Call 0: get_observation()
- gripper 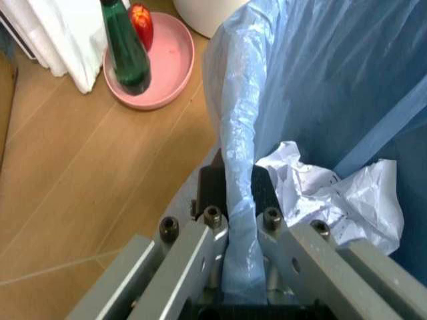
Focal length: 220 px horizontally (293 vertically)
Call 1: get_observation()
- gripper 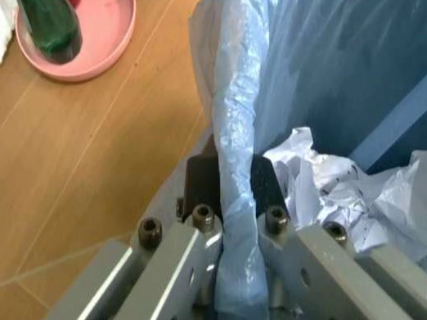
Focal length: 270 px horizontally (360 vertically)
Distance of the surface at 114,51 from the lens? Approx. 466mm.
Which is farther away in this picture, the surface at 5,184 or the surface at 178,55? The surface at 178,55.
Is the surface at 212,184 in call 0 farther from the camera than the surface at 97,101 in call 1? No.
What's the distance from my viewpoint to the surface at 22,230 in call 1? Approx. 376mm.
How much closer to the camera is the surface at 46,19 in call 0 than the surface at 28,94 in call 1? 62mm.
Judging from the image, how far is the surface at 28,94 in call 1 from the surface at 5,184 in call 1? Approx. 120mm.
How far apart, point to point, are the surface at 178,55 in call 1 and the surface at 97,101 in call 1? Approx. 156mm.
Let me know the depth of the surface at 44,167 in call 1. Approx. 404mm.
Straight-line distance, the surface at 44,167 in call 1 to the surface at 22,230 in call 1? Approx. 75mm.
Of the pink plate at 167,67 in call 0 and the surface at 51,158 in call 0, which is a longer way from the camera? The pink plate at 167,67 in call 0.
